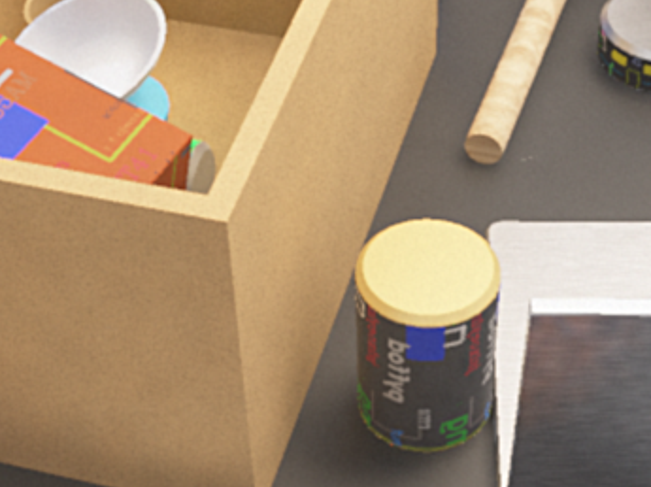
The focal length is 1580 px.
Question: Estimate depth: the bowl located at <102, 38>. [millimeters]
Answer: approx. 933 mm

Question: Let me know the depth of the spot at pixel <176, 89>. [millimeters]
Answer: approx. 1069 mm

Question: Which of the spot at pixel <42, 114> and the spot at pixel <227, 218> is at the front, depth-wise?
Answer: the spot at pixel <227, 218>

